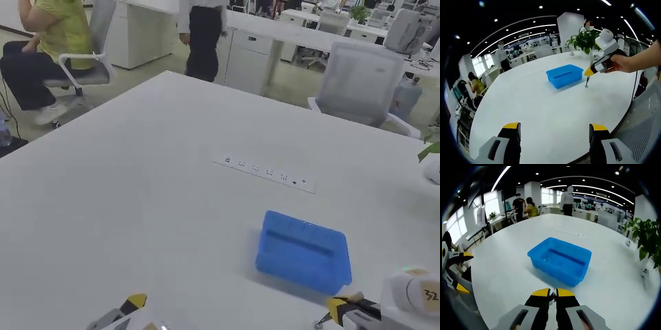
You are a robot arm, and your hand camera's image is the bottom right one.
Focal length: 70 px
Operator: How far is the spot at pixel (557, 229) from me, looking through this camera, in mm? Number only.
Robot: 491
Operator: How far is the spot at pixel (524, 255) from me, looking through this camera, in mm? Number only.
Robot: 280
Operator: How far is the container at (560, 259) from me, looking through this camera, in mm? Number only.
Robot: 254
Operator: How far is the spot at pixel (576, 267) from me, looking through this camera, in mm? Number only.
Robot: 227
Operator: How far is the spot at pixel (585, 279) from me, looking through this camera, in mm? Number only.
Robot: 193
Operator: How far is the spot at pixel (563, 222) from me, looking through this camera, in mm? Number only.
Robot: 617
